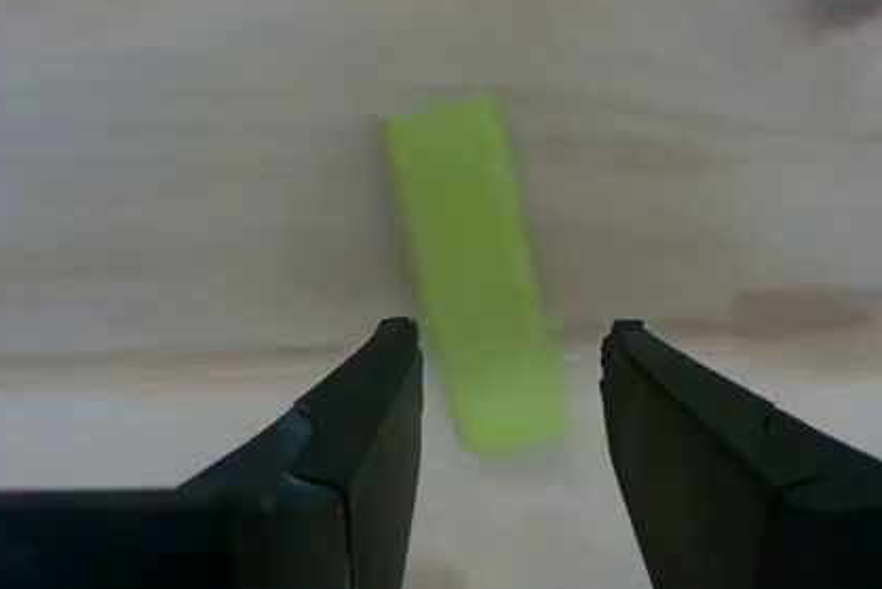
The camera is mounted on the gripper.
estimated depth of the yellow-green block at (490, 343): 148 mm
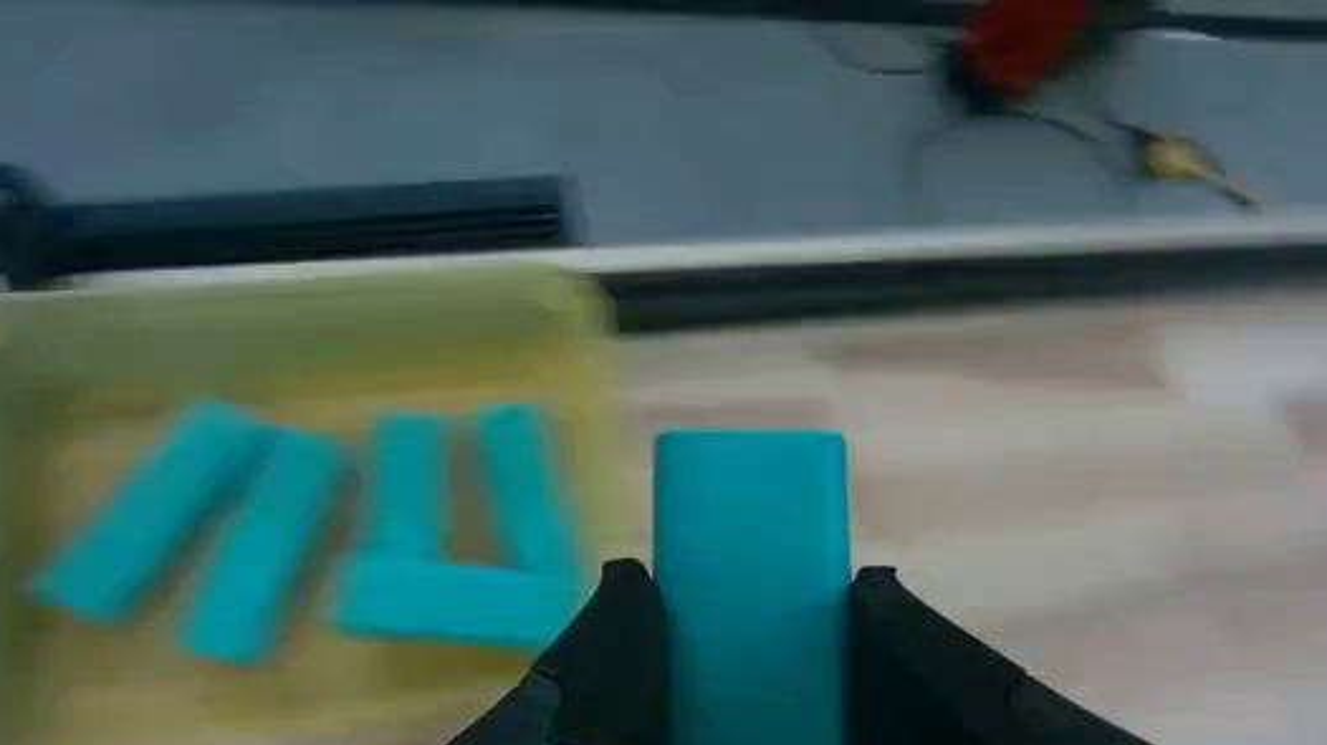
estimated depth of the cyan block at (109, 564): 247 mm
